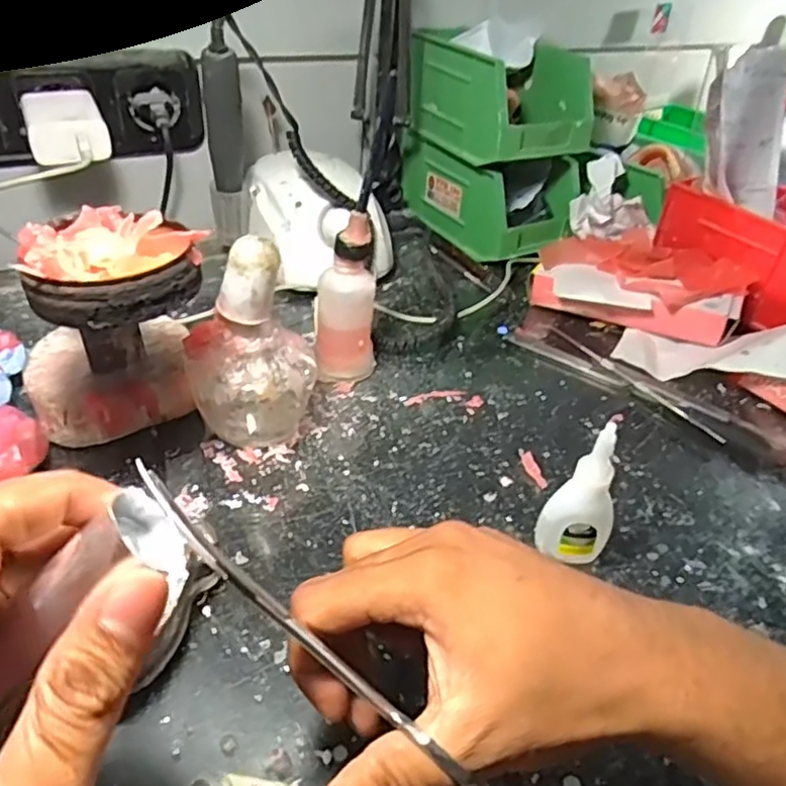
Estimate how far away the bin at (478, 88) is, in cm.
60.5
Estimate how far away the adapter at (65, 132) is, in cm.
49.0
